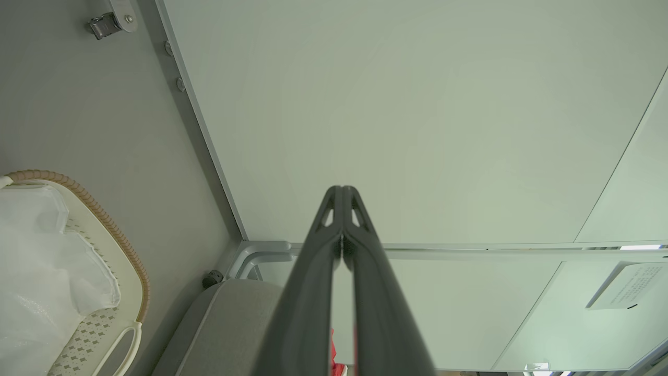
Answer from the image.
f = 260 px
How far back from pixel (x=85, y=234) is pixel (x=575, y=227) along the optical axis in mm? Answer: 438
By what amount is pixel (x=158, y=88) deeper than pixel (x=574, y=41) in mm? Answer: 138
The basket @ (x=112, y=229) closer than 200 mm to the lens? Reply YES or NO. Answer: NO
How far is pixel (x=96, y=185) from me, looking through this camera in mm? Answer: 488
Compute the depth difference, pixel (x=239, y=152) minus pixel (x=183, y=349). Give it in mm. Answer: 148
Give the 3D distance separating the basket @ (x=112, y=229) and pixel (x=158, y=88). Give it in mm. Answer: 464
Distance, pixel (x=575, y=227) to pixel (x=574, y=41) in mm? Answer: 595
